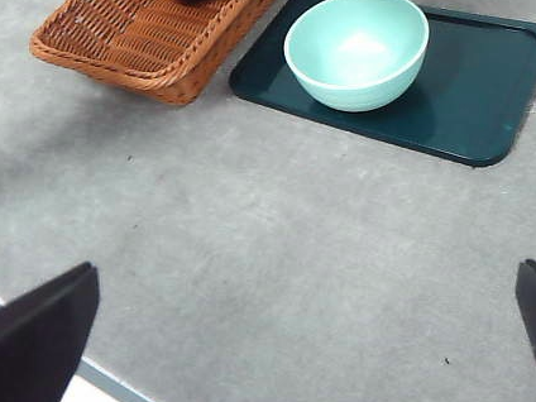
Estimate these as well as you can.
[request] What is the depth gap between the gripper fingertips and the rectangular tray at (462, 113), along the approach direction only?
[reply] 34.1 centimetres
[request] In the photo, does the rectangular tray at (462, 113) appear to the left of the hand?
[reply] nope
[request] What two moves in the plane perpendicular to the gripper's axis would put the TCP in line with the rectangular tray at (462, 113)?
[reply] right by 12.7 centimetres, down by 7.5 centimetres
